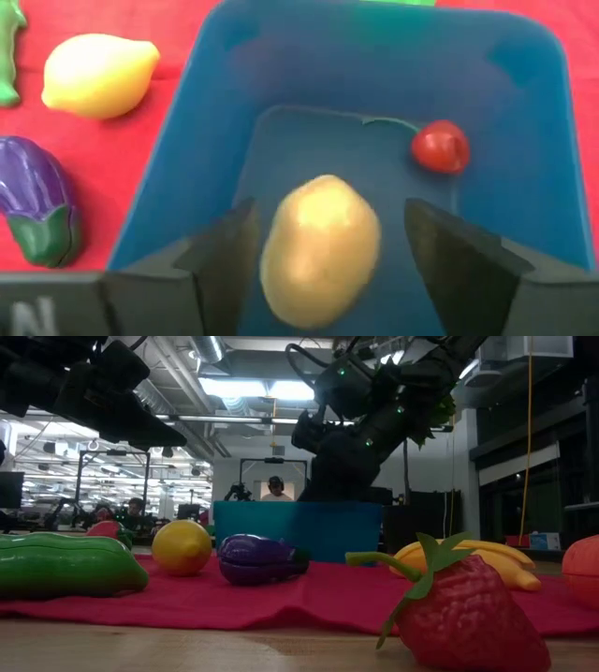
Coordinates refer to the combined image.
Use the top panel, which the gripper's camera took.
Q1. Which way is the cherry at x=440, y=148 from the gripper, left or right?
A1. Right.

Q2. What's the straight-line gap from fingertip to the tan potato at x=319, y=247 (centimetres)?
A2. 1.1cm.

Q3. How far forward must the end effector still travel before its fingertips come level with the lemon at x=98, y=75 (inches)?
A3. 2.6in.

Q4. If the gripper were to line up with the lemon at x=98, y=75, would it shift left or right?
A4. Left.

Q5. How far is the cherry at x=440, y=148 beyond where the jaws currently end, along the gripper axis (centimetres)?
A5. 4.0cm.

